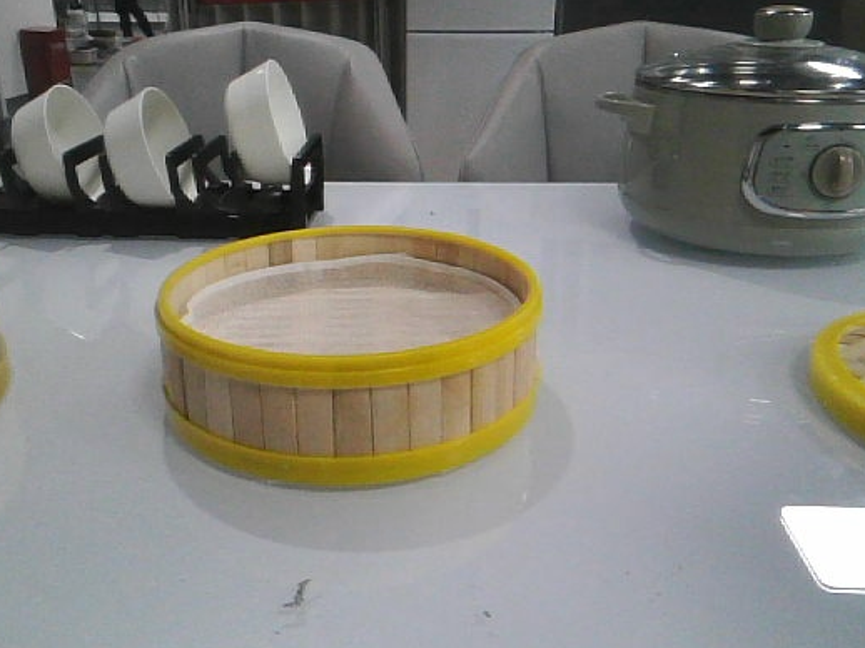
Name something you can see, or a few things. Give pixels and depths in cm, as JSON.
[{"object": "bamboo steamer lid yellow rim", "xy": [837, 389], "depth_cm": 45.5}, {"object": "grey electric cooking pot", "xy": [780, 144], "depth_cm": 63.1}, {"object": "white steamer liner cloth", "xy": [321, 306], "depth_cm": 54.3}, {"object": "glass pot lid with knob", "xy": [785, 57], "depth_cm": 70.1}]
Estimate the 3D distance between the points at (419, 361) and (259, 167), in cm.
41.6
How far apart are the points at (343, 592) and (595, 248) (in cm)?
50.1
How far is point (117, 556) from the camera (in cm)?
36.1
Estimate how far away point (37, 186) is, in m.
0.77
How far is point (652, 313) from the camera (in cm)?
60.9
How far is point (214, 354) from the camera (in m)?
0.40
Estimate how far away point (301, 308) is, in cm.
54.0
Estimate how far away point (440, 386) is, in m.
0.39
